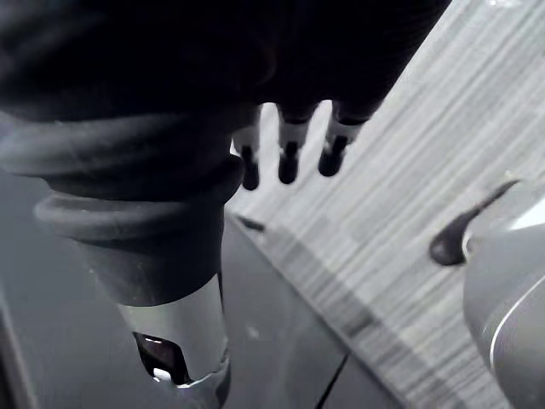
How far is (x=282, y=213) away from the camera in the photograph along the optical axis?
0.685 metres

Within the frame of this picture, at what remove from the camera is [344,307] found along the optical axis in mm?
598

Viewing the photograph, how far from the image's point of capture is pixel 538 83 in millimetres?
454

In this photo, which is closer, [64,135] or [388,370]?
[64,135]

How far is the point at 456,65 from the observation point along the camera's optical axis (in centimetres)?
51.7

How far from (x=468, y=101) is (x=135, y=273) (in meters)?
0.666

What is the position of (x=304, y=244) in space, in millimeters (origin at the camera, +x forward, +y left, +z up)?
(649, -99, -78)

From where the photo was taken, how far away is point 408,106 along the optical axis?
558 mm

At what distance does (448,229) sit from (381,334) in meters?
0.260

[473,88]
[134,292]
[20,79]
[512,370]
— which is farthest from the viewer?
[473,88]

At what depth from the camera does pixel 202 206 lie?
57 mm

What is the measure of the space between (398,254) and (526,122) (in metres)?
0.333

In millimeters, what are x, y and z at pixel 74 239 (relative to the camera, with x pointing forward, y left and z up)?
(53, 39, -5)

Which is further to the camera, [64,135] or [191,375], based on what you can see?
[191,375]

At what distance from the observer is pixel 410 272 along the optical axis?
525mm

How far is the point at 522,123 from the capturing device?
18.32 inches

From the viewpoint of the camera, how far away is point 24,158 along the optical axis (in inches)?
1.78

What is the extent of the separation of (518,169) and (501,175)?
0.027 meters

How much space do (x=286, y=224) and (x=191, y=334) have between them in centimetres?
61.1

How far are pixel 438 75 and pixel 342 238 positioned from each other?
394mm

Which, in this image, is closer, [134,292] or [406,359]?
[134,292]

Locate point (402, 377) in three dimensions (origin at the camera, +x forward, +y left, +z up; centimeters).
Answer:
(53.9, -28.9, -34.5)

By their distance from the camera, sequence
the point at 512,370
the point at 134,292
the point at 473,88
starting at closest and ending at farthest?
the point at 134,292 → the point at 512,370 → the point at 473,88
